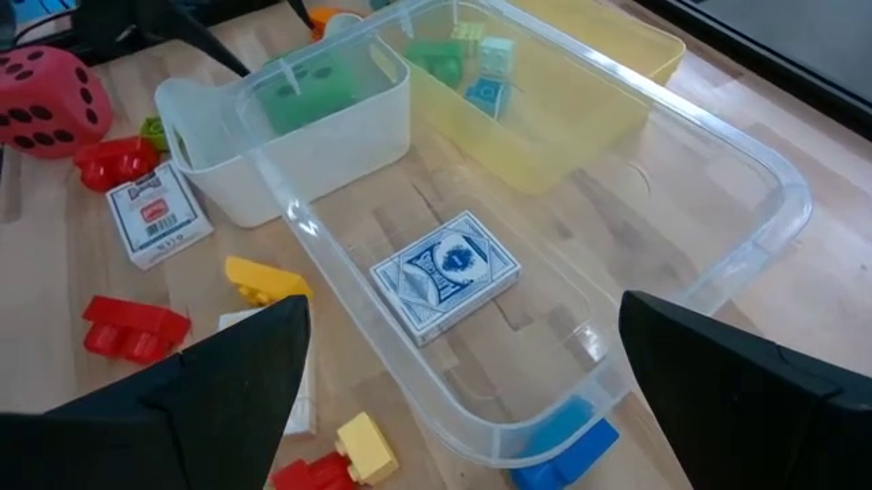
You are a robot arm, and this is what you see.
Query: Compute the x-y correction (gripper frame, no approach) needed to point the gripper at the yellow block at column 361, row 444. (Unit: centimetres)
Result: left 5.2 centimetres / down 13.9 centimetres
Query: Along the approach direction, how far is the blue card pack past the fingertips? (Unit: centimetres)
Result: roughly 19.7 centimetres
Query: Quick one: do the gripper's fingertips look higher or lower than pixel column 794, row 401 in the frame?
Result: higher
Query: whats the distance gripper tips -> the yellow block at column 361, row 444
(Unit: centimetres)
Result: roughly 17.9 centimetres
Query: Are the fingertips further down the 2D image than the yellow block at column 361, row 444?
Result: no
